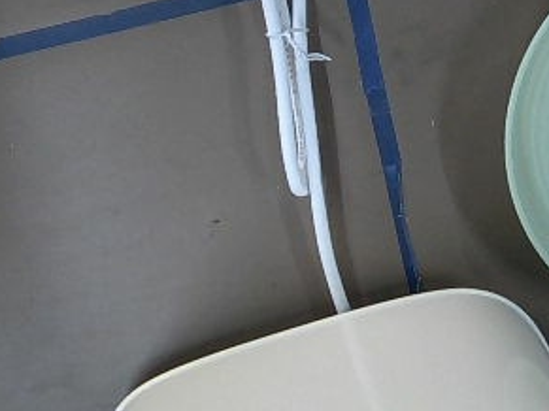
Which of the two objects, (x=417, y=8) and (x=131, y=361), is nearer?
(x=417, y=8)

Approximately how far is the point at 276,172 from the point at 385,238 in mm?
65

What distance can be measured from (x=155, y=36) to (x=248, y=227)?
10.6cm

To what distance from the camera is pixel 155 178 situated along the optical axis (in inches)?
17.39

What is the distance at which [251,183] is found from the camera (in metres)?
0.439

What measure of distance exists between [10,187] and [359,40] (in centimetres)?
18.9

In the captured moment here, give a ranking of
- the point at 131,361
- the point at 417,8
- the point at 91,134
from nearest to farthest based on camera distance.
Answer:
the point at 417,8 → the point at 91,134 → the point at 131,361

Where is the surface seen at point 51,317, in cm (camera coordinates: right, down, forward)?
(-11.4, 5.7, 46.6)

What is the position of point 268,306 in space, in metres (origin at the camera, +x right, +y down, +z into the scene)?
(-0.003, 0.051, 0.457)

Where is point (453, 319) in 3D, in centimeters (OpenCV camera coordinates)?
(8.2, 5.2, 40.3)

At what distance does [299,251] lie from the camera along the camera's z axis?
447 mm

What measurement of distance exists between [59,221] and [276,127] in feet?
0.393

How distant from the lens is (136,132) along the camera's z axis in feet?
1.429

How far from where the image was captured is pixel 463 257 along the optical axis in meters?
0.444

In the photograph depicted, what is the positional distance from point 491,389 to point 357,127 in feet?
0.470

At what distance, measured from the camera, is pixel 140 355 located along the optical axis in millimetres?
468

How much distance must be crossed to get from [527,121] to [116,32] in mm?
203

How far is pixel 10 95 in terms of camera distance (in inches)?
17.09

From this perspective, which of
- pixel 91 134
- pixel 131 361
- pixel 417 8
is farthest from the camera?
pixel 131 361

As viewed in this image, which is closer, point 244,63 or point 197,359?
point 244,63

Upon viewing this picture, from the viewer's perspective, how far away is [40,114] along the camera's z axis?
436mm

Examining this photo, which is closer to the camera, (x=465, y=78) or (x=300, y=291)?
(x=465, y=78)

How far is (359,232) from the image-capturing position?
0.443 meters
